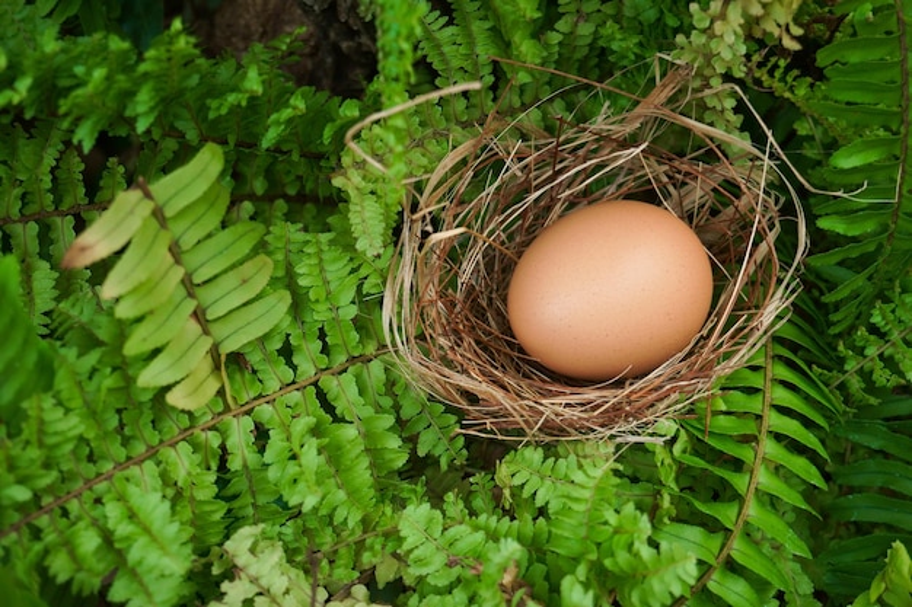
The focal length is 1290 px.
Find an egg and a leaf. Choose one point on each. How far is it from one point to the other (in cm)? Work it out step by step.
Egg: at (611, 291), depth ≈ 36.1 cm
Leaf: at (109, 230), depth ≈ 31.4 cm
Offset in the image plane ≈ 12.9 cm
Depth offset = 36.1 - 31.4 = 4.7 cm
Straight-line distance = sqrt(offset in the image plane^2 + depth offset^2) = sqrt(12.9^2 + 4.7^2) = 13.7 cm
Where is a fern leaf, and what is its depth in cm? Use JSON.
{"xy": [160, 275], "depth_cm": 32.7}
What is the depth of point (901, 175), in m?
0.35
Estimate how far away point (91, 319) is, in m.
0.34
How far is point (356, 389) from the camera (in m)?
0.36
